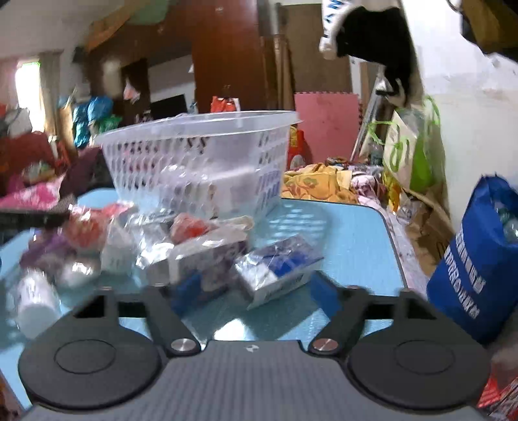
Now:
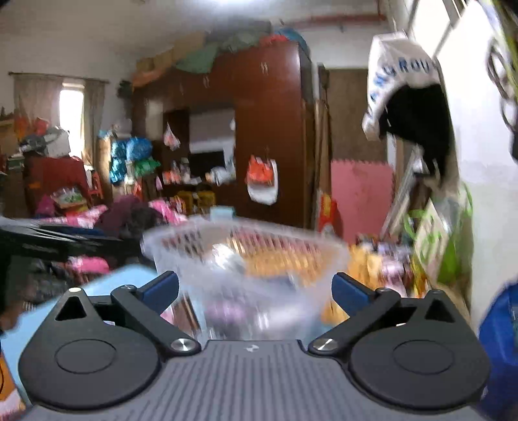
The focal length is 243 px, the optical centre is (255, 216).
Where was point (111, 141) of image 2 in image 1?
[71, 107]
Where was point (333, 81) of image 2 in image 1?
[292, 17]
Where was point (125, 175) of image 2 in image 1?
[88, 137]
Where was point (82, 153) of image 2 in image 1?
[44, 125]
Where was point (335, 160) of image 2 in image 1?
[299, 92]
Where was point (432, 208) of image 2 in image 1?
[398, 118]
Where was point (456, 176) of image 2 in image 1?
[420, 92]
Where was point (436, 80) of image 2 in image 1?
[394, 4]
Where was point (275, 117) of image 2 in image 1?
[233, 55]
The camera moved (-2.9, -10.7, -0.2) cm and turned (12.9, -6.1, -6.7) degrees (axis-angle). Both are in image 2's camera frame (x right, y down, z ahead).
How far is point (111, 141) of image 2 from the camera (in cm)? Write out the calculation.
Same point in image 1: (71, 107)
Lens distortion: too large to triangulate
Depth by eye ≈ 300.7 cm
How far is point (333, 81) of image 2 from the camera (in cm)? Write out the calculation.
Same point in image 1: (292, 17)
Lens distortion: too large to triangulate
Depth by eye ≈ 247.3 cm
